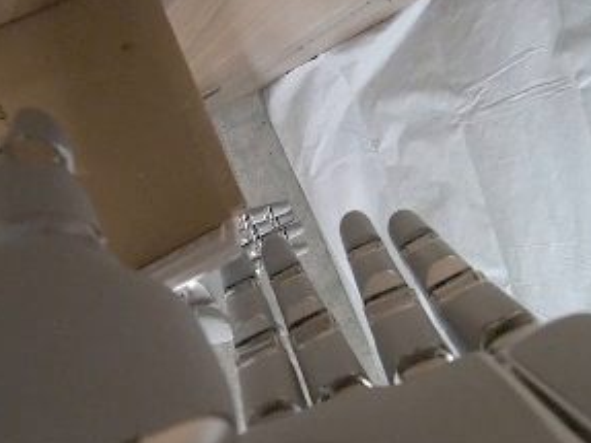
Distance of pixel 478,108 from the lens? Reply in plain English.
The distance between the lens and pixel 478,108 is 30 in.
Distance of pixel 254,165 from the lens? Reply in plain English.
The distance between the lens and pixel 254,165 is 42 in.
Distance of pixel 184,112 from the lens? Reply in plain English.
The distance between the lens and pixel 184,112 is 7 in.
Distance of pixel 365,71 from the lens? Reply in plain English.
The distance between the lens and pixel 365,71 is 35 in.
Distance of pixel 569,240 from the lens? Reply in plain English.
The distance between the lens and pixel 569,240 is 29 in.
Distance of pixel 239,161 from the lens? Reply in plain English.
The distance between the lens and pixel 239,161 is 41 in.
